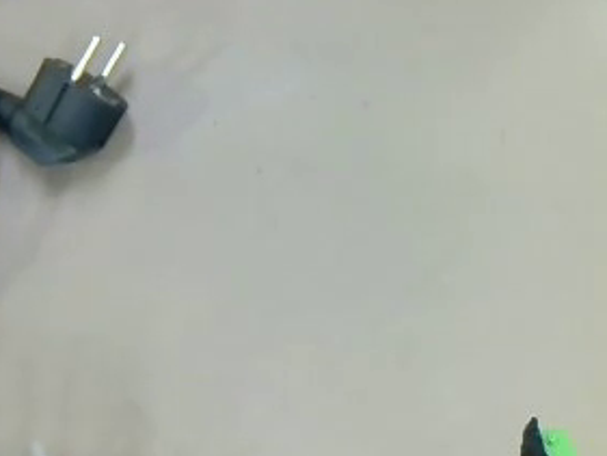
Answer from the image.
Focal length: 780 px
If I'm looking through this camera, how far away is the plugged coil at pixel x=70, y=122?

~28.4 centimeters

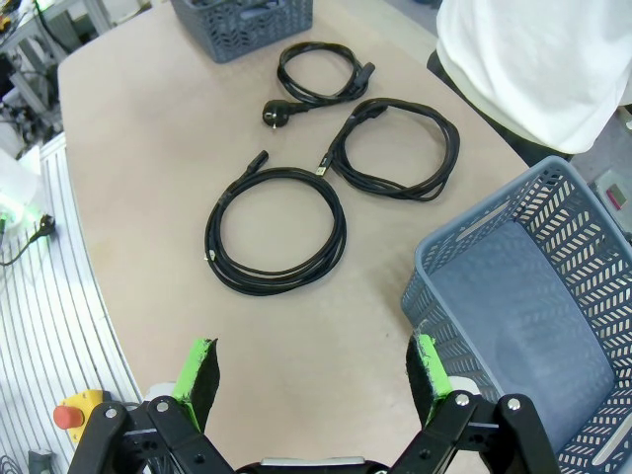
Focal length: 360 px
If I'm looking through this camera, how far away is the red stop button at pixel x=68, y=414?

~37.8 centimeters

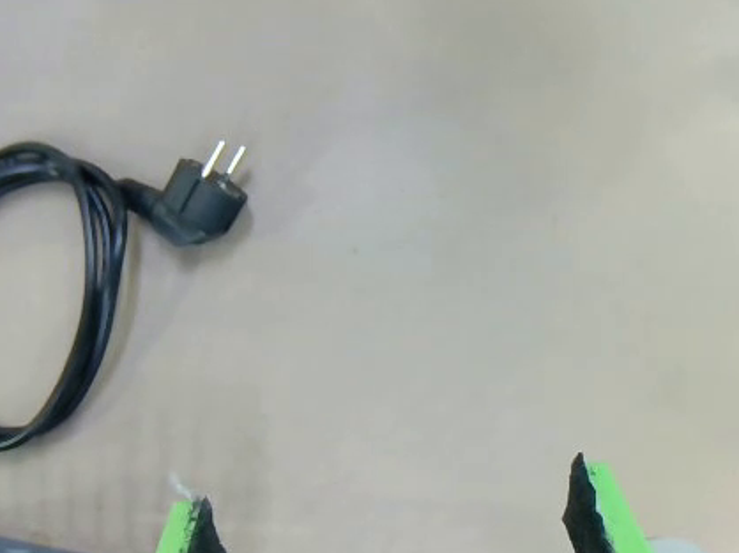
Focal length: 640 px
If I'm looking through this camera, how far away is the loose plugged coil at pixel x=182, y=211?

~28.8 centimeters

